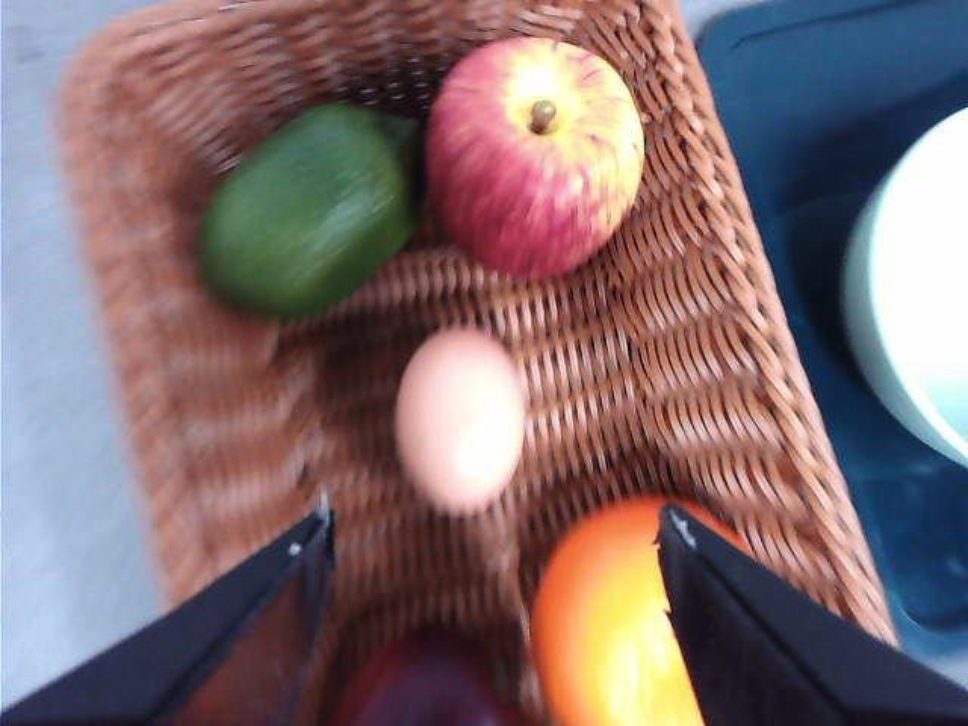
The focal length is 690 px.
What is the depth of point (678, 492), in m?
0.26
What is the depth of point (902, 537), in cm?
27.3
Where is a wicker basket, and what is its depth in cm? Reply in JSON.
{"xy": [657, 356], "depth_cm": 25.4}
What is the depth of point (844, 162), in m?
0.29
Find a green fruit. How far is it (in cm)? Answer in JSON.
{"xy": [318, 204], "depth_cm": 20.7}
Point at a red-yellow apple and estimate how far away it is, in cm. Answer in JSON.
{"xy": [536, 144], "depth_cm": 19.8}
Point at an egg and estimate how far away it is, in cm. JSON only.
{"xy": [459, 424], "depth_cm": 21.9}
